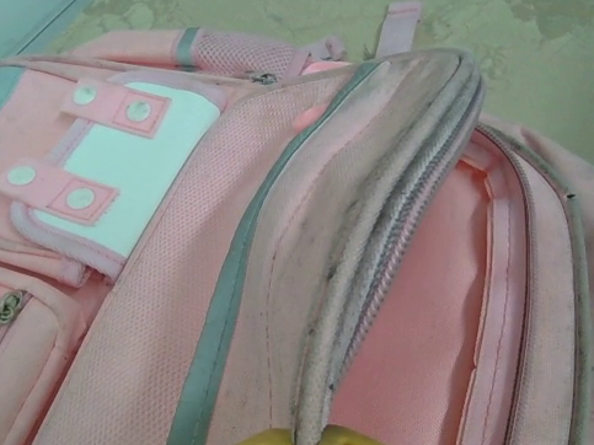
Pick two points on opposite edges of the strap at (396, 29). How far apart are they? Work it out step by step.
True span ≈ 2.5 cm
Edges: (382, 25), (413, 34)
Span in the image = sqrt((413 - 382)^2 + (34 - 25)^2) = 32 px
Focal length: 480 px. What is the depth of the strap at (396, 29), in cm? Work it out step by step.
Depth = focal length * true span / span in the image = 480 * 2.5 / 32 = 37.5 cm
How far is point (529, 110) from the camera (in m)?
0.32
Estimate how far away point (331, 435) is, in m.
0.09
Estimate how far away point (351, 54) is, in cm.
36.1
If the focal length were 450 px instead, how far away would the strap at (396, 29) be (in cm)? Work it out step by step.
Depth = focal length * true span / span in the image = 450 * 2.5 / 32 = 35.2 cm
